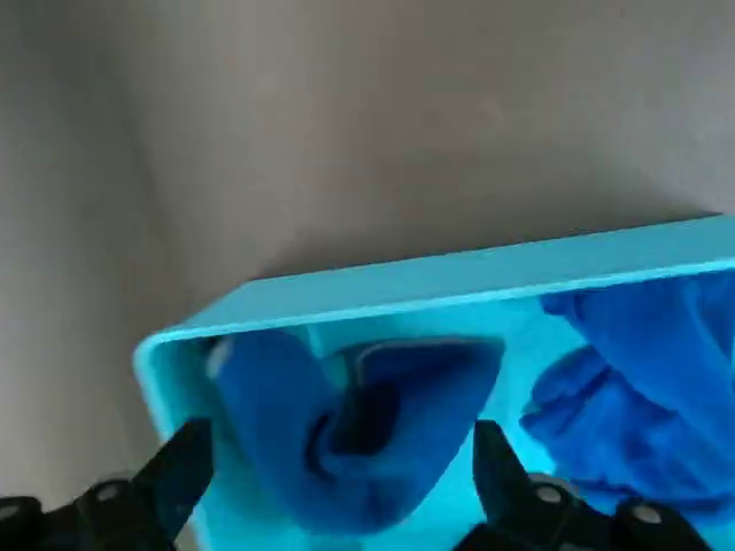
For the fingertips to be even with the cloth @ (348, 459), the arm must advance 5.4 centimeters.
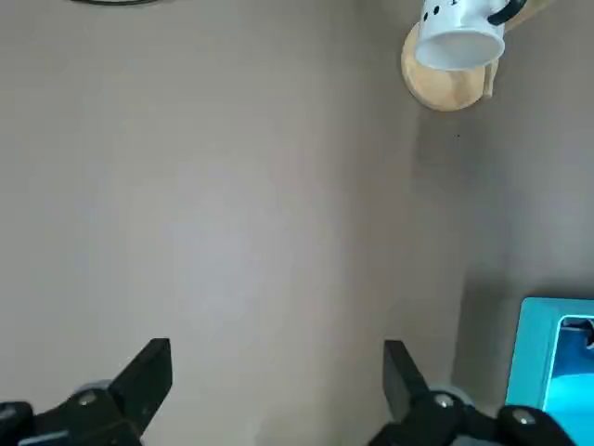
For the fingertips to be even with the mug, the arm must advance 24.6 centimeters.
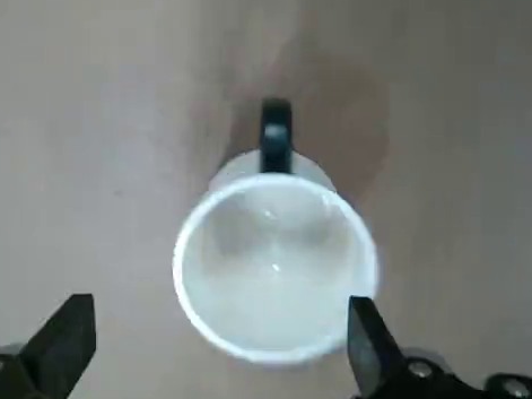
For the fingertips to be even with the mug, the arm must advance 13.2 centimeters.
